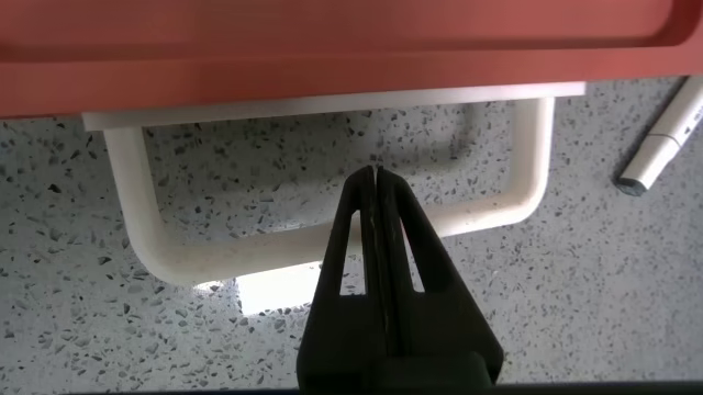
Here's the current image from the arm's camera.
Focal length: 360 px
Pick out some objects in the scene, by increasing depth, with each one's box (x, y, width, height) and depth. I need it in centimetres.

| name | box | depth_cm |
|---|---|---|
| red tray with white handle | [0, 0, 703, 117] | 9.4 |
| white marker | [617, 76, 86, 120] | 20.5 |

